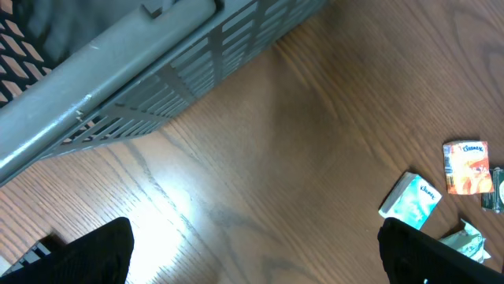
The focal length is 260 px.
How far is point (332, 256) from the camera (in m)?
0.366
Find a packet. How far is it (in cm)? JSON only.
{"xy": [466, 241], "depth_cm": 35.6}
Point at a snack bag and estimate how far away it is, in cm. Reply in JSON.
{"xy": [466, 153], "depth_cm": 35.3}
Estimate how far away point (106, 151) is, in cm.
34.2
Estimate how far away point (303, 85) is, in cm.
36.6
